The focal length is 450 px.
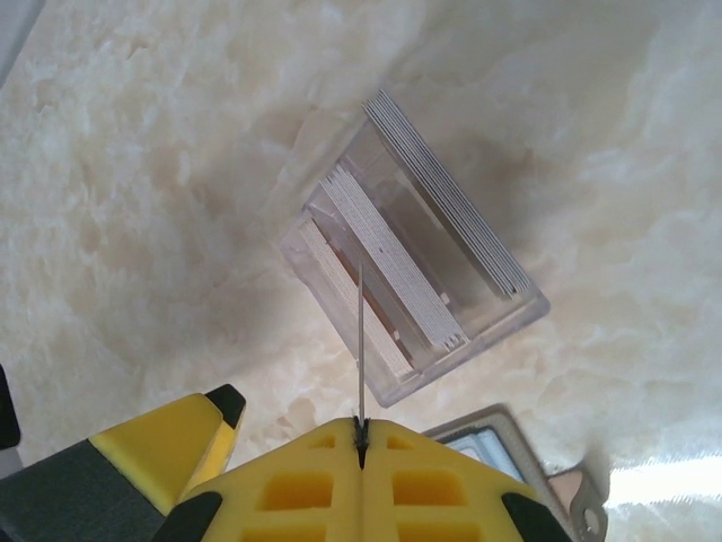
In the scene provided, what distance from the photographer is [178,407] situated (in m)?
0.157

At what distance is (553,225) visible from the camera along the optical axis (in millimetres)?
207

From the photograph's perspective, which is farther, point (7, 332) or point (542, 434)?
point (7, 332)

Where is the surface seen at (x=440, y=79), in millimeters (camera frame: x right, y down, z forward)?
(40, -100, 224)

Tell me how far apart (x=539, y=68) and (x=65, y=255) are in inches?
18.13

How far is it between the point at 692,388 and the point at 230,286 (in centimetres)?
27.9

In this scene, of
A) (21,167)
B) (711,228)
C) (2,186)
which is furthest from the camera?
(2,186)

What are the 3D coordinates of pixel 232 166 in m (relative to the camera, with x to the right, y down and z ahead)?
(-0.089, -0.076, 0.308)

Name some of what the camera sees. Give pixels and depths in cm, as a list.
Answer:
- card holder (496, 446): 22.7 cm
- box (412, 260): 17.4 cm

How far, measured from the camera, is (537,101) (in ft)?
0.665

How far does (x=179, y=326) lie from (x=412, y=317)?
0.251 m

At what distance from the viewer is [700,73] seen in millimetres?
172

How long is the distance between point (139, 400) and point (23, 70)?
34.7 cm

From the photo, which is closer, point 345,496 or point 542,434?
point 345,496

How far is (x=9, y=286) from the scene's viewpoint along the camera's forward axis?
530 mm

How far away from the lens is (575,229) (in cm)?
20.3

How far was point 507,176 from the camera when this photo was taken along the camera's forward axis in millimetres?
215

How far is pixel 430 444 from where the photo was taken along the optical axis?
0.078 metres
